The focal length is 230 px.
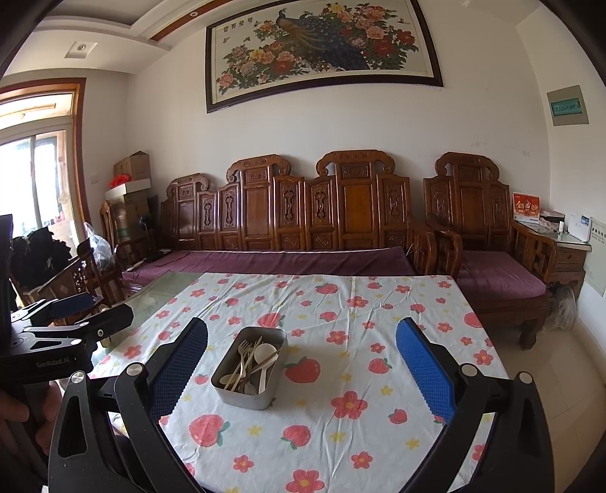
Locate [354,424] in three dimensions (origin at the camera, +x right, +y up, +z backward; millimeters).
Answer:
(95, -303, -333)

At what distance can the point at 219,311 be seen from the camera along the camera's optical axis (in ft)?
2.421

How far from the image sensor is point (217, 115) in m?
1.549

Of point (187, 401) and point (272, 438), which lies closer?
point (272, 438)

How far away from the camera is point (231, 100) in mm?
1464

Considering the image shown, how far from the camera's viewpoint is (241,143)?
5.219 feet

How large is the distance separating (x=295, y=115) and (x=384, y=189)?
2.630ft

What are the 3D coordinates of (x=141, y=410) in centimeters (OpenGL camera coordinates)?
(-4.9, -4.7, -4.7)

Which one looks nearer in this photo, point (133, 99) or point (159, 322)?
point (159, 322)

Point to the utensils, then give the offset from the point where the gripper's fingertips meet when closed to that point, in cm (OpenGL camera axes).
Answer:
(251, 361), offset (-11.7, -20.8, -36.2)

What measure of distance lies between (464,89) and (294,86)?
4.044 ft

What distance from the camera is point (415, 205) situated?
4.649ft

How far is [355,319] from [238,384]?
0.366m

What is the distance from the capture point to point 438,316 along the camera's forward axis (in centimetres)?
58.7

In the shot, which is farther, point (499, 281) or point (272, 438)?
point (499, 281)

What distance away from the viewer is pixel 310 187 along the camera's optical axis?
1.519m

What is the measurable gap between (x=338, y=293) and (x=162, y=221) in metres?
1.890

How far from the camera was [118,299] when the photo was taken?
1609mm
